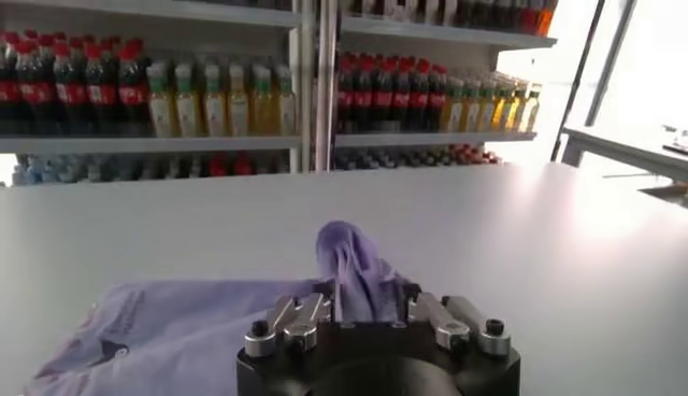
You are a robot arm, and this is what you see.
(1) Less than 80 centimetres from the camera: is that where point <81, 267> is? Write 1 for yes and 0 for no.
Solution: 1
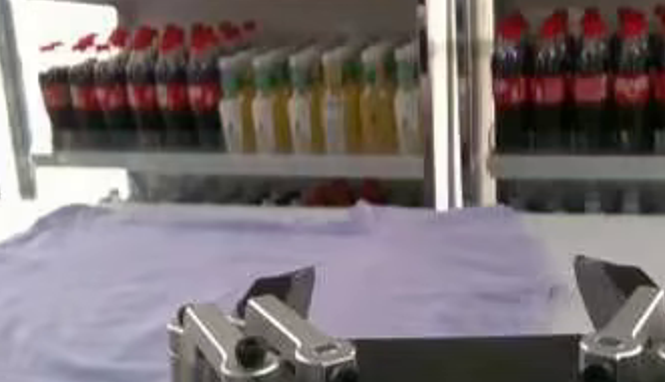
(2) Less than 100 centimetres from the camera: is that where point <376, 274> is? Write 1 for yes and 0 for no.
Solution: 1
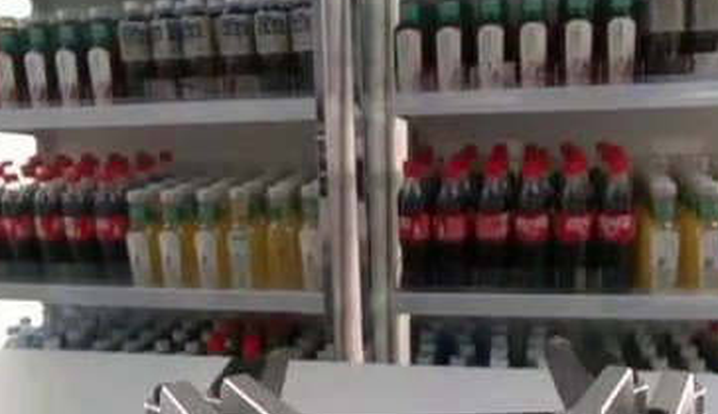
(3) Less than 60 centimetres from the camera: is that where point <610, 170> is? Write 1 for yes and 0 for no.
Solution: 0
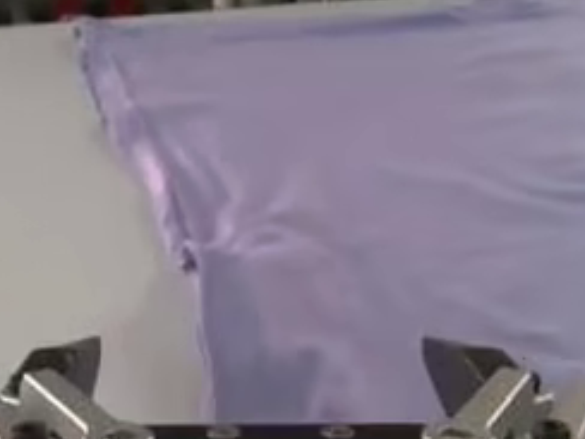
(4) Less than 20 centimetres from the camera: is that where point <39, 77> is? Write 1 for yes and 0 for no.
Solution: 0
